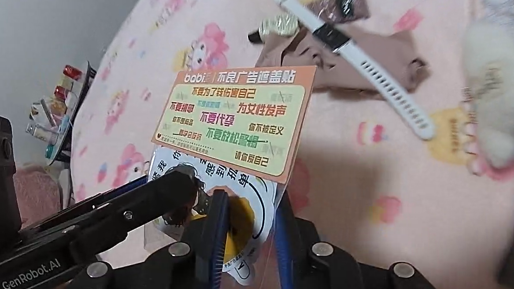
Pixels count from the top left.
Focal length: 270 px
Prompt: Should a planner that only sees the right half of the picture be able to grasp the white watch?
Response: Yes

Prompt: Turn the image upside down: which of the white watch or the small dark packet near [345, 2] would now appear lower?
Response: The small dark packet

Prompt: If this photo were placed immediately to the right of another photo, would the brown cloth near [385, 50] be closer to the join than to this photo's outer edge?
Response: No

